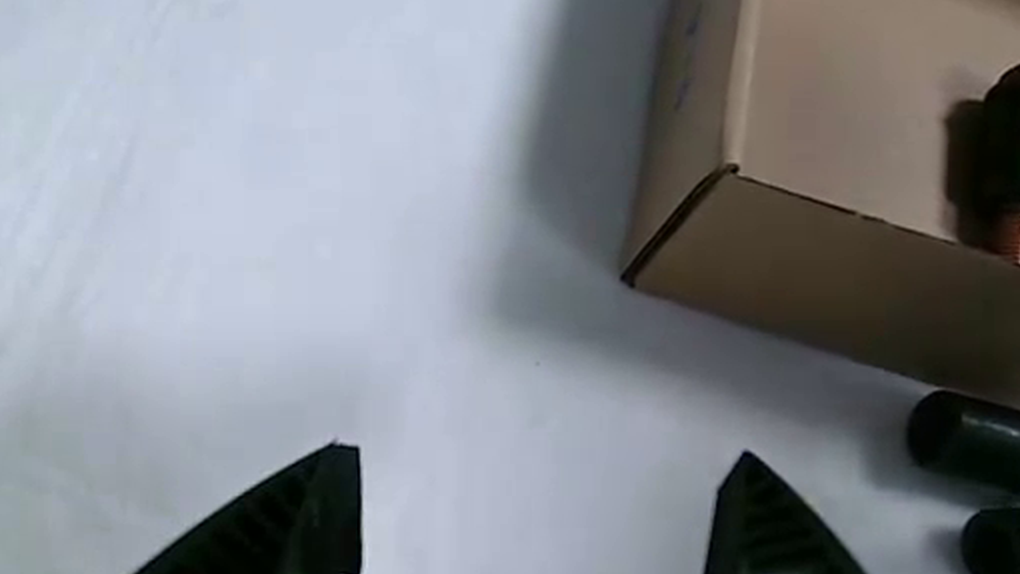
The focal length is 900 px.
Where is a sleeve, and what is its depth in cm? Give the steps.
Pixel: (973, 439)
Endpoints: (969, 480), (990, 402)
Size in the image = √((990 − 969)² + (480 − 402)²) = 81 px
Actual size ≈ 1.8 cm
Distance = focal length × actual size ÷ size in the image = 900 × 1.8 ÷ 81 = 20.0 cm
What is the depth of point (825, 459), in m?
0.213
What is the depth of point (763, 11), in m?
0.274
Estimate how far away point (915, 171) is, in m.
0.256
